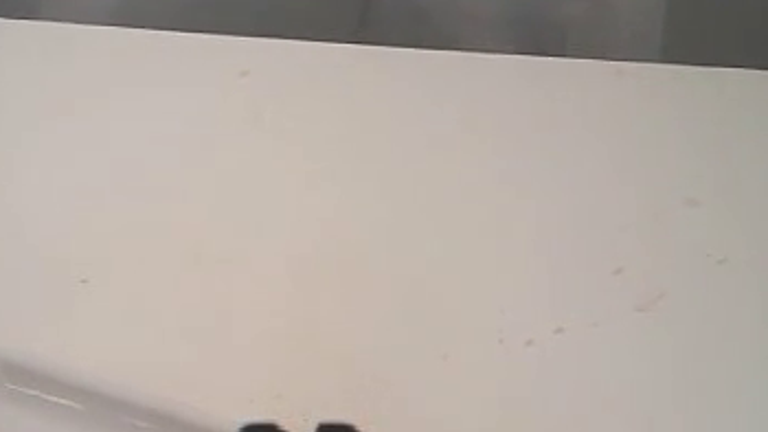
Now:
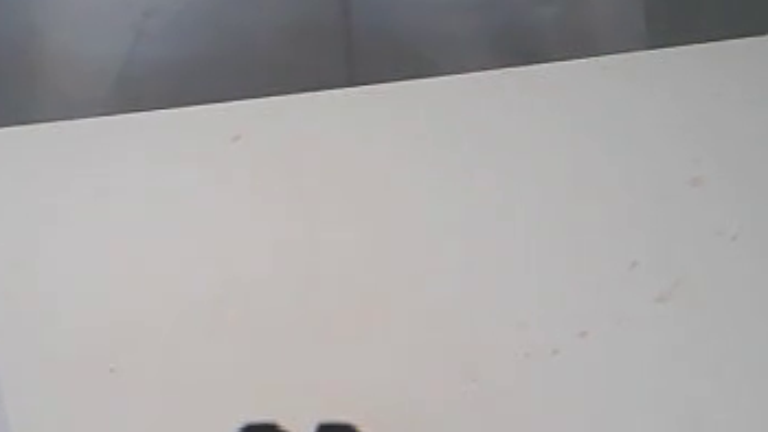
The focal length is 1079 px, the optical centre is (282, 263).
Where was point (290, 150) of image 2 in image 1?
[297, 96]
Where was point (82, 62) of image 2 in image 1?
out of view
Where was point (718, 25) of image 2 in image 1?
[732, 54]
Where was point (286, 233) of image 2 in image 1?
[281, 177]
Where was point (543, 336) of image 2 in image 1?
[520, 324]
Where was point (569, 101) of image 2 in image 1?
[581, 100]
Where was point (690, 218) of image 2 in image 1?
[681, 235]
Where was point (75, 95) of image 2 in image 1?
[83, 1]
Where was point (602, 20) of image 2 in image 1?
[623, 27]
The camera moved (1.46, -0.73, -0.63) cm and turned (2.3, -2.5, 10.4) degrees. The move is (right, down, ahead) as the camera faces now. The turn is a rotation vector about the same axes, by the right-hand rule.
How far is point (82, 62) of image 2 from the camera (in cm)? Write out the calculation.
In image 1: out of view, so can't triangulate
Depth by eye ≈ 73.7 cm
